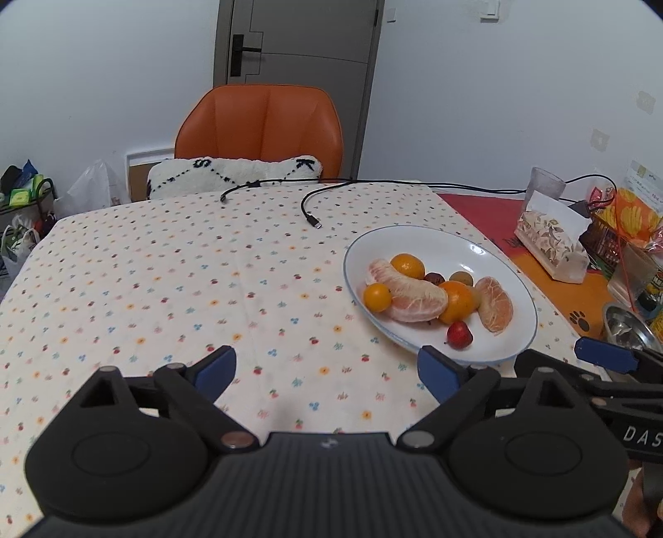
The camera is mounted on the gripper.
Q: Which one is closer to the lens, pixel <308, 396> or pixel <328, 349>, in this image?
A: Pixel <308, 396> is in front.
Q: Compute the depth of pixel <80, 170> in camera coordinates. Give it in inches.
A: That's 48.0 inches.
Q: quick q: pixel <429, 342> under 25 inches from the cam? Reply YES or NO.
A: YES.
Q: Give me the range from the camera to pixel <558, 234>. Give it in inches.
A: The camera is 15.2 inches from pixel <558, 234>.
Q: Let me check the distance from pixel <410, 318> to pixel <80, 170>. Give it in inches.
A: About 72.7 inches.
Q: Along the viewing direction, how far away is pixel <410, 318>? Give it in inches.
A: That's 10.3 inches.
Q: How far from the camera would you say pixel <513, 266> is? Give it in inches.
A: About 15.3 inches from the camera.
